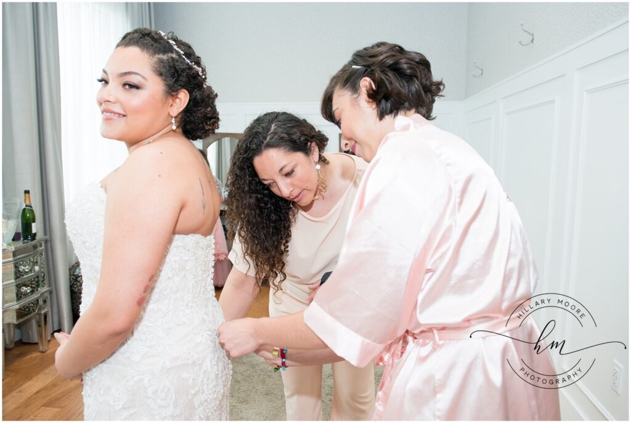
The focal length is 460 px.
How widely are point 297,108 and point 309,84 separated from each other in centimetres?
30

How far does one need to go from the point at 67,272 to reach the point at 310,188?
279cm

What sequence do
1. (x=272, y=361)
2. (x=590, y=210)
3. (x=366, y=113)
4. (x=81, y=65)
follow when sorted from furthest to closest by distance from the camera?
(x=81, y=65) → (x=590, y=210) → (x=272, y=361) → (x=366, y=113)

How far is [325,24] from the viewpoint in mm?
5145

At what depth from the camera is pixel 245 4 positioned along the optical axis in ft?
17.2

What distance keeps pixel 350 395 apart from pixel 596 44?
193cm

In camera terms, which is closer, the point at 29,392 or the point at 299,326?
the point at 299,326

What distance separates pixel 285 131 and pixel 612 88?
148 cm

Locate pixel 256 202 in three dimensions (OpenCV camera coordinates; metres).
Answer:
(-0.22, -0.03, 1.67)

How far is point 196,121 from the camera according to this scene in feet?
3.76

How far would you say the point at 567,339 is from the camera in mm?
2393

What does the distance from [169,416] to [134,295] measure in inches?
12.5

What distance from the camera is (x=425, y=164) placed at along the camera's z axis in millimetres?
885

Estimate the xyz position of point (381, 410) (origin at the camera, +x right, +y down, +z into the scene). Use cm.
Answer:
(14, 44, 101)

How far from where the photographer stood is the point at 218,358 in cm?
113

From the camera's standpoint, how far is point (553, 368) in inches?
40.6

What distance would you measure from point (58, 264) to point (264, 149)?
2716 millimetres

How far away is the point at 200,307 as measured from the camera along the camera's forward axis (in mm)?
1100

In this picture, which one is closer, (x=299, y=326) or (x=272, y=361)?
(x=299, y=326)

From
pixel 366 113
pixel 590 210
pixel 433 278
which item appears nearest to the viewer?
pixel 433 278

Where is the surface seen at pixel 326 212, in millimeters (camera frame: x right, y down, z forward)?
(40, 3, 1717)

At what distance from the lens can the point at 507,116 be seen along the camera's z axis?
3457mm
